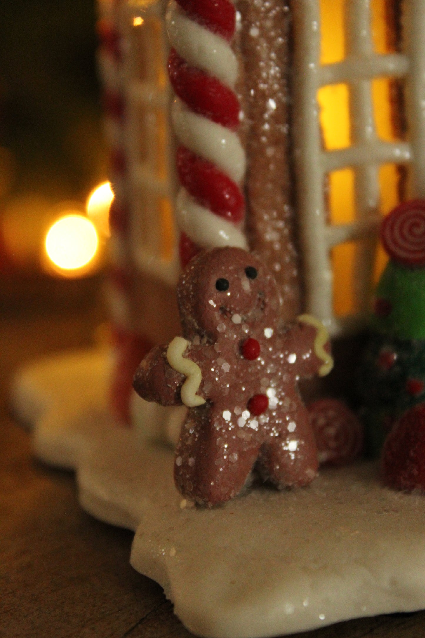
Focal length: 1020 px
What's the distance from my viewpoint to the spot at (205, 33)? Use a full sentence. Answer: By my estimate, the spot at (205, 33) is 7.1 inches from the camera.
What distance is the gingerbread man figurine from the camera at? Use a full sentence. Answer: The z-distance from the camera to the gingerbread man figurine is 7.0 inches.
Quick one: depth of the spot at (255, 75)? Use a full sentence. Answer: Seen from the camera, the spot at (255, 75) lies at a depth of 7.5 inches.
Please tell me the depth of the spot at (202, 291) as seen from the camera. Use a full sentence. Answer: From where the picture was taken, the spot at (202, 291) is about 6.8 inches away.
Along the viewing direction, how far away is the spot at (253, 22)? Use a full sentence. Answer: The distance between the lens and the spot at (253, 22) is 7.4 inches.
